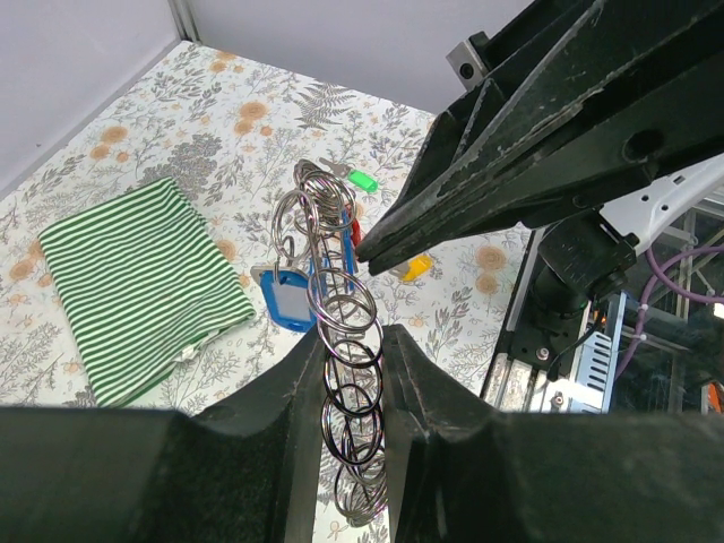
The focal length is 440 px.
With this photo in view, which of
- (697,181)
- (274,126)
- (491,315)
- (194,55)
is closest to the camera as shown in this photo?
(697,181)

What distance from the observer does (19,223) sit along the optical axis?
600 millimetres

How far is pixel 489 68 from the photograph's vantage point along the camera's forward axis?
0.541ft

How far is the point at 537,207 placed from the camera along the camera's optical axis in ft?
0.54

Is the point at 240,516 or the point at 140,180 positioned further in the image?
the point at 140,180

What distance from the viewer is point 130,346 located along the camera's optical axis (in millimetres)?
498

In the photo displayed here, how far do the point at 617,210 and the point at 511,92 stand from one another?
0.33 m

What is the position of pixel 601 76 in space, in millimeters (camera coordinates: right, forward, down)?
(61, 112, -52)

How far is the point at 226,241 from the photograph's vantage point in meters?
0.59

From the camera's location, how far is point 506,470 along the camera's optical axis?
31 mm

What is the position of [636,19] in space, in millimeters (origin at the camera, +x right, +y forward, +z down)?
(66, 106, -63)

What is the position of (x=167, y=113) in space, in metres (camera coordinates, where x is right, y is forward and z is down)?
(-0.323, 0.716, -0.268)

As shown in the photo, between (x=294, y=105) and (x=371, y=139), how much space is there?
0.494ft

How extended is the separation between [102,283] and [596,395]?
601 millimetres

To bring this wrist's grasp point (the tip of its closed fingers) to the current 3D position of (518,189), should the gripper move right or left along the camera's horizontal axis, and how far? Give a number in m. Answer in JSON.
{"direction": "right", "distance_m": 0.046}

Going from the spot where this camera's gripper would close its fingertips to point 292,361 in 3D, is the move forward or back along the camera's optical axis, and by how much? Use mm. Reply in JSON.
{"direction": "back", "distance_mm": 45}

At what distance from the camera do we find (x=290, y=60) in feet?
2.68

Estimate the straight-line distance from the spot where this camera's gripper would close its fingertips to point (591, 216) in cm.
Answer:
36.2

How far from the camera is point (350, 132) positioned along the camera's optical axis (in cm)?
69.8

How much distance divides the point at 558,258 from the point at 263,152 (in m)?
0.45

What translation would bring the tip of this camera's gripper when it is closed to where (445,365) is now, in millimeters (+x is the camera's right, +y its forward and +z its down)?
(96, 356, 83)

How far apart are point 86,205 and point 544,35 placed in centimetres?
65.9

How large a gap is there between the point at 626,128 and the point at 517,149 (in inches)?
1.10

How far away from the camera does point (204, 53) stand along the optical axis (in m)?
0.80

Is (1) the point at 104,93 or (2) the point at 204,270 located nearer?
(2) the point at 204,270

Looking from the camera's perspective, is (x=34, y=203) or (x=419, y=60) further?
(x=419, y=60)

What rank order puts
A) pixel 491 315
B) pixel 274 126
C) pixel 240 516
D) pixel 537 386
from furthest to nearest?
pixel 274 126, pixel 491 315, pixel 537 386, pixel 240 516
